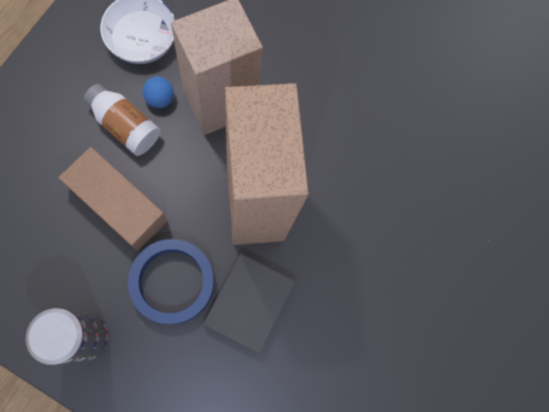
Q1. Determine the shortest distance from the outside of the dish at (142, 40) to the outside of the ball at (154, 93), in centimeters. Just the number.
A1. 2.4

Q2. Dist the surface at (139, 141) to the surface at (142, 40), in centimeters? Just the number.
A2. 16.0

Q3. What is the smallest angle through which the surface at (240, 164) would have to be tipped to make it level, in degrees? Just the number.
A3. 0

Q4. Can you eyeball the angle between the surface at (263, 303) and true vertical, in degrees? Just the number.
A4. 90

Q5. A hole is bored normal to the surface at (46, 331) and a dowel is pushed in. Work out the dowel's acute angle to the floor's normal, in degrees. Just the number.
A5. 0

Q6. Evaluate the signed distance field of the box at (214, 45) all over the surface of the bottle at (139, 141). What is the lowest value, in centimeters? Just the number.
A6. 4.9

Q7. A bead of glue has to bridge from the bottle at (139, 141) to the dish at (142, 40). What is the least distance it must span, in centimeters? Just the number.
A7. 4.3

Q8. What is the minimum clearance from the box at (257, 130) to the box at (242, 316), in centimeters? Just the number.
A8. 1.4

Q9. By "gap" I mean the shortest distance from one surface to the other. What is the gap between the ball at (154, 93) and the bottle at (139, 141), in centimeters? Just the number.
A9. 1.5

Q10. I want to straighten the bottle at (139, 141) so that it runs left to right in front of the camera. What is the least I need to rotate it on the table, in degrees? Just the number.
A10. 41

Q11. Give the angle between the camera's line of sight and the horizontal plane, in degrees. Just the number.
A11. 76

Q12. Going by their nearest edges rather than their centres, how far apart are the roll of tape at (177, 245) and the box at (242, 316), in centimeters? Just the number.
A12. 0.8

